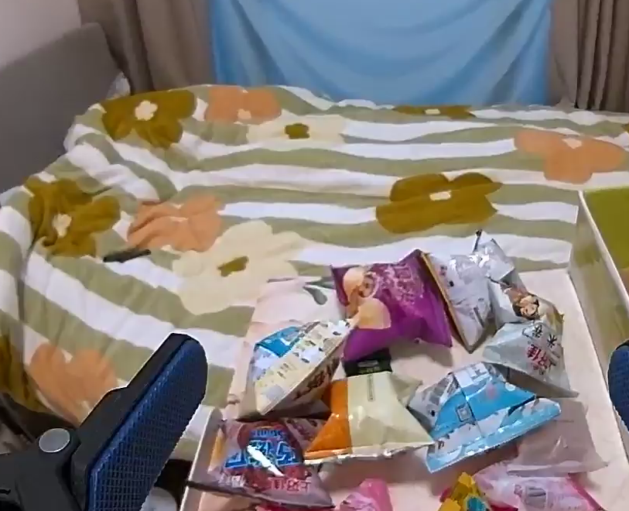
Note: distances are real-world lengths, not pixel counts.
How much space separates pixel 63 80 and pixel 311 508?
4.740ft

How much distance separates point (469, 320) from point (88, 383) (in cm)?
68.4

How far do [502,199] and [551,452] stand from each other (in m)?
0.742

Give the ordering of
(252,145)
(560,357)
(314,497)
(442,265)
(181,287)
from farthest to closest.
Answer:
(252,145) → (181,287) → (442,265) → (560,357) → (314,497)

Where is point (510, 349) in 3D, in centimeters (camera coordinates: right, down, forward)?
(17.3, 8.9, 40.1)

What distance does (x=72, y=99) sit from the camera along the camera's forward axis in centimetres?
132.3

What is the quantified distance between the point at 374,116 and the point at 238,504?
1.166 m

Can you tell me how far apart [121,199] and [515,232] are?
35.10 inches

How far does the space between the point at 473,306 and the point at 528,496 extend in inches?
8.77

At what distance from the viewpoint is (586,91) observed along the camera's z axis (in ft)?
4.392

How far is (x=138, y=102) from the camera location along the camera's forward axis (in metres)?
1.303

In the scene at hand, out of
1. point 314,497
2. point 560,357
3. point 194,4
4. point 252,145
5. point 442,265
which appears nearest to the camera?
point 314,497

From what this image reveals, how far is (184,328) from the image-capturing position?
2.782 ft

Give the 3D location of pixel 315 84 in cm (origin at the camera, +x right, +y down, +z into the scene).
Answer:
(-1.1, -62.9, 168.8)

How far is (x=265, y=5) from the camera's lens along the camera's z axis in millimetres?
1535

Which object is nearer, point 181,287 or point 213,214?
point 181,287

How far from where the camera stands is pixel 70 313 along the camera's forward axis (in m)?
0.850

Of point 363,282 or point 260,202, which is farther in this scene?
point 260,202

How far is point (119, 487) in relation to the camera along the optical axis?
3.10 inches

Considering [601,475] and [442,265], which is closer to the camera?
[601,475]

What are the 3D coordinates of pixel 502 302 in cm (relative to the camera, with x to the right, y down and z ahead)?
(18.7, 5.0, 45.2)

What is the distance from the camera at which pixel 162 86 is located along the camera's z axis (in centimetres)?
156.6

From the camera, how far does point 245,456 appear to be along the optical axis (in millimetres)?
356
